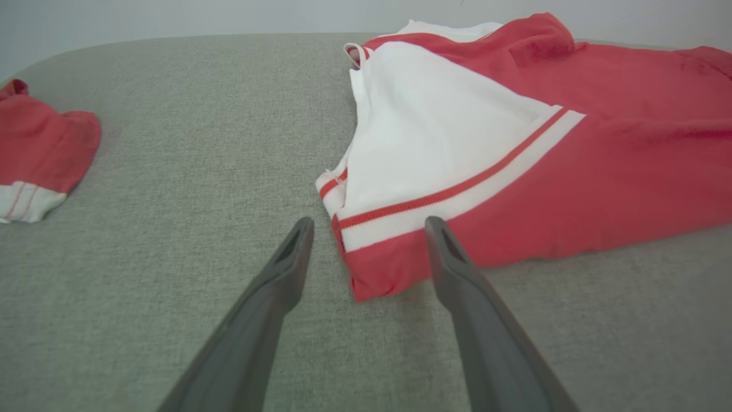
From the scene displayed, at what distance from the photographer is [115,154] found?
168mm

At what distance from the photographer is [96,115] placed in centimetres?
19.3

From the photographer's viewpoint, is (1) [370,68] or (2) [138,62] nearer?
(1) [370,68]

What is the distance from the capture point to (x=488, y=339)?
0.206 ft

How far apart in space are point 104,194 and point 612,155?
0.940ft

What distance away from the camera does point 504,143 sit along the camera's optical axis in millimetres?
140

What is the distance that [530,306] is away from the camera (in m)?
0.125

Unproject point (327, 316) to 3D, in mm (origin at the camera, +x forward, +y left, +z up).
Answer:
(120, 17, -43)

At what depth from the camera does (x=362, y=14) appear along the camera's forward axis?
0.466 metres

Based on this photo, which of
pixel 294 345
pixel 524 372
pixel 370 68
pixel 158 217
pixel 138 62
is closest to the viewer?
pixel 524 372

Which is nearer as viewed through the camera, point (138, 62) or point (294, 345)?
point (294, 345)

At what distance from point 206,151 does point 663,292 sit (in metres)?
0.264

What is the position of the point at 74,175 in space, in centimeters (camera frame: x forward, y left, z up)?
(15.2, 16.9, 2.4)

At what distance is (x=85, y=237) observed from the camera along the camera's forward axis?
0.441 ft

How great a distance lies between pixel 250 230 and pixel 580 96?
0.257 meters

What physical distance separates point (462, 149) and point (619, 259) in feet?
0.333

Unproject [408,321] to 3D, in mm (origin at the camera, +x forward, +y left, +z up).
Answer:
(120, -18, -45)

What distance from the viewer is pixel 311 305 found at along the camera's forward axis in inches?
4.79

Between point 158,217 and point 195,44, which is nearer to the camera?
point 158,217

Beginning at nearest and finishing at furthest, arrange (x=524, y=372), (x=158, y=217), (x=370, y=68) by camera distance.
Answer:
(x=524, y=372), (x=158, y=217), (x=370, y=68)

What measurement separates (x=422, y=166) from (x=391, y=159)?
1.6 centimetres

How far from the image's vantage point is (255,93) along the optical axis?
0.210 metres

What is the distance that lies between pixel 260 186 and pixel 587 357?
17.7 centimetres
